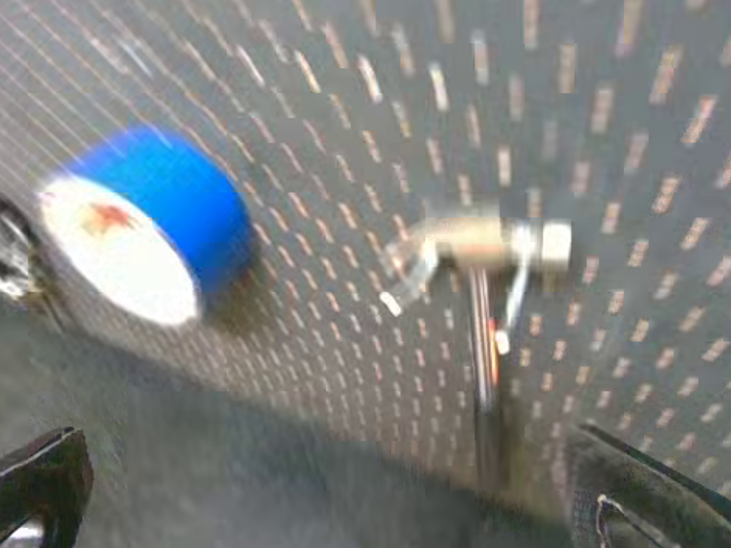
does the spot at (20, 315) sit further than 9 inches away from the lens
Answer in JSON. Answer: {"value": true}
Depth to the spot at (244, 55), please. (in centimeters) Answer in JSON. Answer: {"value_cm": 18.6}
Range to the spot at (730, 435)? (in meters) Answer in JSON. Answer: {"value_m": 0.207}
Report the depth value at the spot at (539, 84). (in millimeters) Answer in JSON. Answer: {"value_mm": 150}
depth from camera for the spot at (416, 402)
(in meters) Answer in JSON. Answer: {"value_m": 0.302}
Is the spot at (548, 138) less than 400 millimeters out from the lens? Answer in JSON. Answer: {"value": true}
